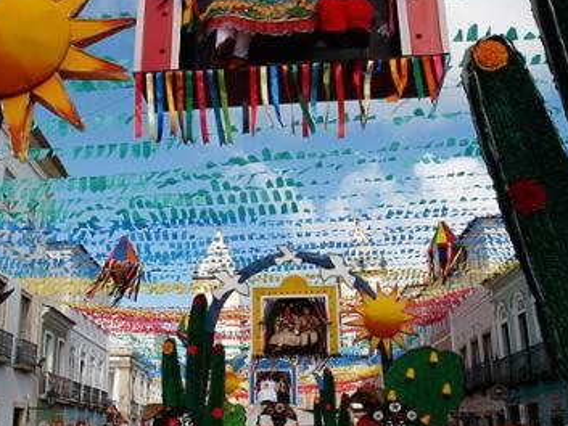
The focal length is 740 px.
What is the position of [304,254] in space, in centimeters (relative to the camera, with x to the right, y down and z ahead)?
(52, 108, 1898)

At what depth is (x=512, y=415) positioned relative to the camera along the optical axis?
25720 millimetres

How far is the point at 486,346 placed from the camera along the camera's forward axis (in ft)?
95.3

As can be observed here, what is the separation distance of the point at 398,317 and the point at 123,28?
14568mm

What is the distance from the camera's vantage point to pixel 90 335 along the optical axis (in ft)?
115

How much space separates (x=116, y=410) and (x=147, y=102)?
3750 centimetres

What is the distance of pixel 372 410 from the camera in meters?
15.2

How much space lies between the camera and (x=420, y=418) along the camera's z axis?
15643 mm

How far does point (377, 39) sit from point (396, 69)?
501 millimetres

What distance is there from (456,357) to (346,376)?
107ft

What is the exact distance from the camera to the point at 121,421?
134 ft

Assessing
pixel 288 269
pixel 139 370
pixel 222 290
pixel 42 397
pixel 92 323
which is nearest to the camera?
pixel 222 290

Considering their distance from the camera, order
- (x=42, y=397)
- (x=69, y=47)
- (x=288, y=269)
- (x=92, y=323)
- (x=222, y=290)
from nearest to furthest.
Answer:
(x=69, y=47) < (x=222, y=290) < (x=288, y=269) < (x=42, y=397) < (x=92, y=323)

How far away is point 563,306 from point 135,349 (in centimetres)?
4130

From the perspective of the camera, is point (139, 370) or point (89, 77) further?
point (139, 370)

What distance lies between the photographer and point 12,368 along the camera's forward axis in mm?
23624

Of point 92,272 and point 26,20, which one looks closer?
point 26,20

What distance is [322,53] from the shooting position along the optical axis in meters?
5.46

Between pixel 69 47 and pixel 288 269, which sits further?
pixel 288 269

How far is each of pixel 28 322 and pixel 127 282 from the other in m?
8.05

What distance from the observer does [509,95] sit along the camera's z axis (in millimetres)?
4411

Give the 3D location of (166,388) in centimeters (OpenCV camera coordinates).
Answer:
(-259, 384, 1597)

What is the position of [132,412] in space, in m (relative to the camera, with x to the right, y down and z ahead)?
(-9.13, 12.00, 43.67)
